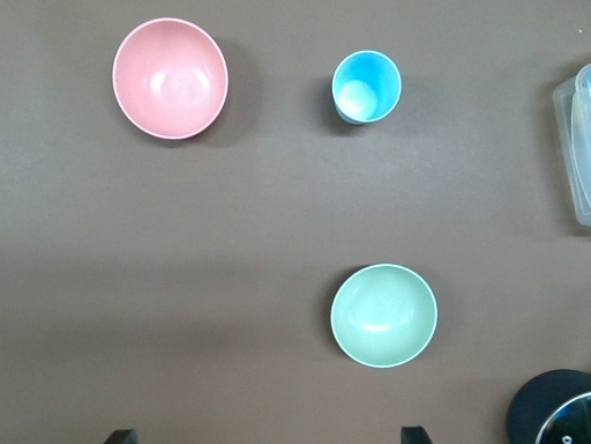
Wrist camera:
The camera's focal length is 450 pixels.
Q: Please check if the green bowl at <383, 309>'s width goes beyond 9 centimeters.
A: Yes.
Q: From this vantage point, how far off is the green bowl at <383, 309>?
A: Around 61 centimeters.
